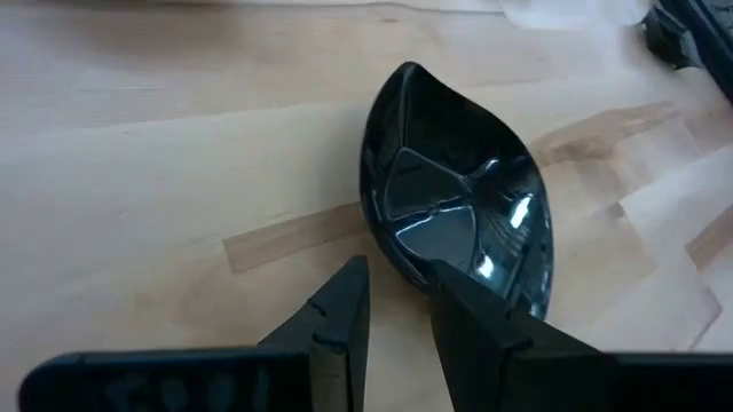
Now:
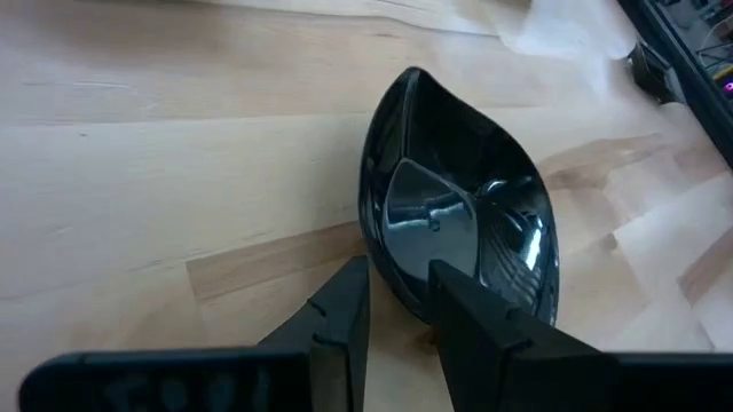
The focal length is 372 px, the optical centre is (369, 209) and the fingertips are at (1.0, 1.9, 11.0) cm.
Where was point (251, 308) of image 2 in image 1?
[281, 277]
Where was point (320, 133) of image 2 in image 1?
[332, 119]
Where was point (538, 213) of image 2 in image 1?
[530, 190]
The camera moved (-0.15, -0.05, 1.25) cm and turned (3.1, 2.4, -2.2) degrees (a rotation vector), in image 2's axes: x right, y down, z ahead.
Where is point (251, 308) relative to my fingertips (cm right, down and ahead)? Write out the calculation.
Same point in image 1: (281, 277)
Lens distortion: small
Corrected for the turn = (281, 277) rotated by (-3.1, -2.4, 2.2) degrees = (260, 295)
Shift in y = 295 - 308 = -13 px
Pixels from centre = 295 - 209 = 86 px
Depth = (focal length * move down - pixels from centre * move ahead) / shift = (372 * (-0.05) - 86 * 1.25) / (-13) = (-18.6 - 107.5) / (-13) = -126.1 / (-13) = 9.7 cm
Right of the camera = (x - centre x) * depth / focal length = (251 - 369) * 9.7 / 372 = -3.1 cm
Down from the camera = (y - centre y) * depth / focal length = (308 - 209) * 9.7 / 372 = 2.6 cm
From the fingertips = (right, down, depth) - fingertips = (-3.1, 2.6, 9.7) - (1.0, 1.9, 11.0) = (-4.1, 0.7, -1.3) cm
Would the fingertips close on that exact spot? maybe
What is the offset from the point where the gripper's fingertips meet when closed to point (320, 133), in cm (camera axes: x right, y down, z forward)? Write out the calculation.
Same point in image 1: (332, 119)
Lens distortion: small
Corrected for the turn = (332, 119) rotated by (-3.1, -2.4, 2.2) degrees = (320, 138)
Shift in y = 138 - 133 = 5 px, too small to triangulate
Depth ≈ 13.7 cm
Right of the camera = (x - centre x) * depth / focal length = (320 - 369) * 13.7 / 372 = -1.8 cm
Down from the camera = (y - centre y) * depth / focal length = (133 - 209) * 13.7 / 372 = -2.8 cm
From the fingertips = (right, down, depth) - fingertips = (-1.8, -2.8, 13.7) - (1.0, 1.9, 11.0) = (-2.8, -4.7, 2.7) cm
Would the fingertips close on that exact spot? no
